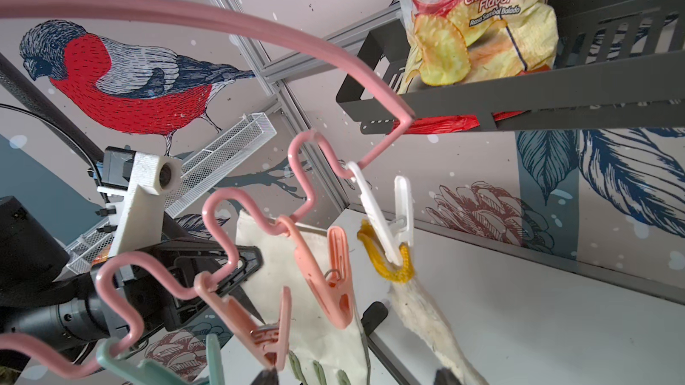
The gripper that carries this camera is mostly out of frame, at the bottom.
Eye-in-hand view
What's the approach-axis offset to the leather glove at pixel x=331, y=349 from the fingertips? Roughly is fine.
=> ~13cm
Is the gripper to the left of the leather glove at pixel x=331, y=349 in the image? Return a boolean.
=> false
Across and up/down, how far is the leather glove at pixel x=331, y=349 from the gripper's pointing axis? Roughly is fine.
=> 2cm left, then 14cm down
